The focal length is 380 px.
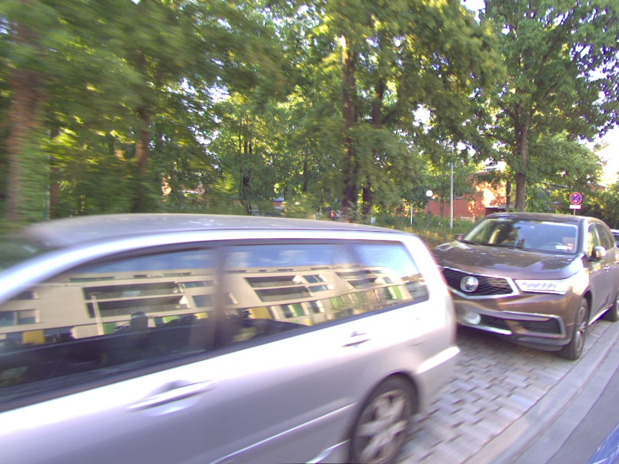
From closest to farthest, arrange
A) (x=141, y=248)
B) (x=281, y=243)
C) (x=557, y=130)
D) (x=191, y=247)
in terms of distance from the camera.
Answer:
(x=141, y=248), (x=191, y=247), (x=281, y=243), (x=557, y=130)

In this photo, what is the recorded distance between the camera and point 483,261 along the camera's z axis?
175 inches

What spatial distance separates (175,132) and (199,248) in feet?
23.0

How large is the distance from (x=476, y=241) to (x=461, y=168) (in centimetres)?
3863

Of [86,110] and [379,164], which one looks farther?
[379,164]

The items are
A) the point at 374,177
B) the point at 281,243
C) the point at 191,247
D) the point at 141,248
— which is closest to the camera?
the point at 141,248

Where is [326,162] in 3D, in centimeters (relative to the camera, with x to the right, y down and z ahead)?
(63, -248, 1411)

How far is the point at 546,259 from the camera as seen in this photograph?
4.30 m

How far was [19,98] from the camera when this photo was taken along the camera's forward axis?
4.35 metres

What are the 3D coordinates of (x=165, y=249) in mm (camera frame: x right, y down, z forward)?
(-572, 65, 1560)

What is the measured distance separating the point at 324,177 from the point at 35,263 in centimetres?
791

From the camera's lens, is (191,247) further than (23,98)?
No

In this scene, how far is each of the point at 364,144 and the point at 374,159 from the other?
1.62 metres

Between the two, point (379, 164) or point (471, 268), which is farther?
point (379, 164)

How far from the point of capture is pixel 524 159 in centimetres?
1333

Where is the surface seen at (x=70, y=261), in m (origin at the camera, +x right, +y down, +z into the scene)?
(-0.83, 0.10, 1.38)

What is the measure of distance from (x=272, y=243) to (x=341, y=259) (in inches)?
57.3

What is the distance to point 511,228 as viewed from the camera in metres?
5.34

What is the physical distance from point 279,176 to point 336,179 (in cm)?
1766

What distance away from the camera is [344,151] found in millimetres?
7736

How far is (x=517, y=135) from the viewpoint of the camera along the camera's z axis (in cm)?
1419

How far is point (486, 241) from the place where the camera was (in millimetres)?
5377

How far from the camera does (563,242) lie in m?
5.90
